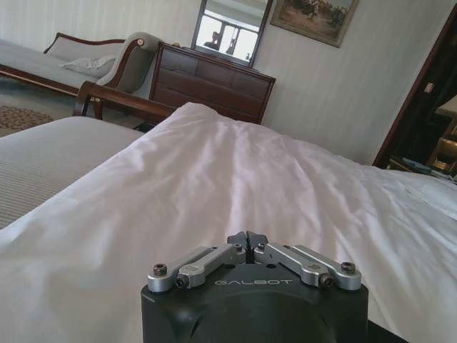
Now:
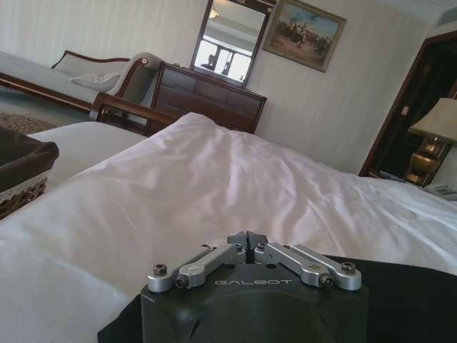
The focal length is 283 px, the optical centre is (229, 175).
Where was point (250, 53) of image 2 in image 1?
[257, 28]
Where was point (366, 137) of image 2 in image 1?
[384, 118]
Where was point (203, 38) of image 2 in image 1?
[205, 14]
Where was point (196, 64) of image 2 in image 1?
[197, 43]
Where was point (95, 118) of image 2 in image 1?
[80, 112]
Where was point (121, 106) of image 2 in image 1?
[109, 96]
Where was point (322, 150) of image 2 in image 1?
[336, 133]
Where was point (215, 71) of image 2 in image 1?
[219, 49]
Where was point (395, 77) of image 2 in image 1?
[419, 50]
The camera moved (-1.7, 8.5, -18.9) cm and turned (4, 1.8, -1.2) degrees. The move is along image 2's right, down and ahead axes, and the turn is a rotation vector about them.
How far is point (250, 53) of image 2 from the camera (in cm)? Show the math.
Match in image 1: (257, 28)
Lens distortion: small
Without the rotation = (257, 28) rotated by (-4, -1.8, 1.2) degrees = (250, 53)
Shift in x = 250 - 250 = 0 px, too small to triangulate
Depth ≈ 328.8 cm
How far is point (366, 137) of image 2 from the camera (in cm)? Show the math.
Match in image 1: (384, 118)
Lens distortion: small
Without the rotation = (384, 118) rotated by (-4, -1.8, 1.2) degrees = (372, 142)
Shift in x = 372 - 366 = 6 px, too small to triangulate
Depth ≈ 359.0 cm
